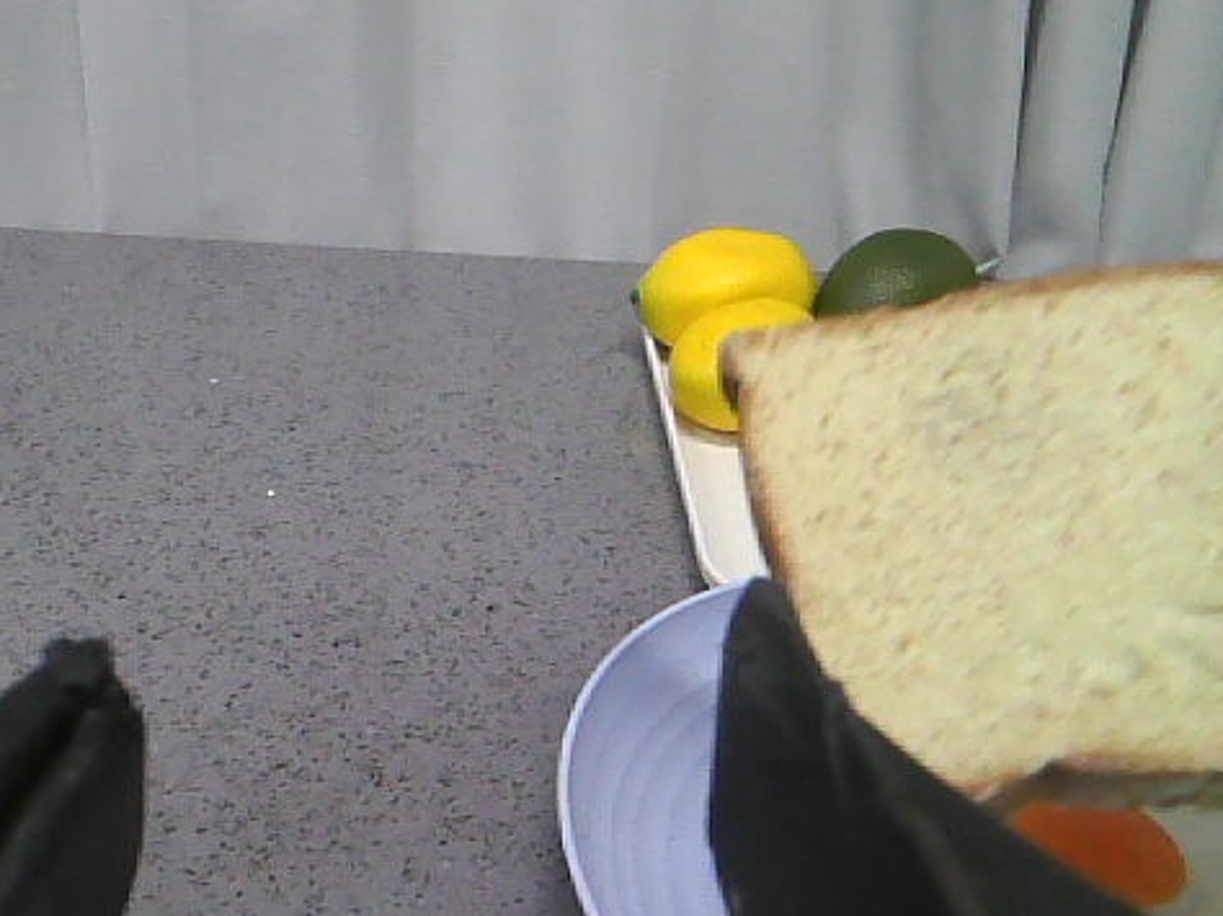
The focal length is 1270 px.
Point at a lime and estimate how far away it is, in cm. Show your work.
Location: (896, 267)
Opposite edges: (827, 276), (970, 258)
Apparent size = √((970 - 827)² + (276 - 258)²) = 144 px
Actual size ≈ 6.4 cm
Depth = focal length × actual size / apparent size = 1270 × 6.4 / 144 = 56.4 cm
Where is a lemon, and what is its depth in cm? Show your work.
Location: (713, 267)
Opposite edges: (633, 301), (803, 256)
Apparent size = √((803 - 633)² + (301 - 256)²) = 176 px
Actual size ≈ 7.9 cm
Depth = focal length × actual size / apparent size = 1270 × 7.9 / 176 = 57.0 cm
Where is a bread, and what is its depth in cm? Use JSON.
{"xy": [1010, 478], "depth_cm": 24.5}
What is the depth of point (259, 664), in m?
0.411
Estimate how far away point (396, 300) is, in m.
0.672
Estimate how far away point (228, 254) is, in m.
0.719
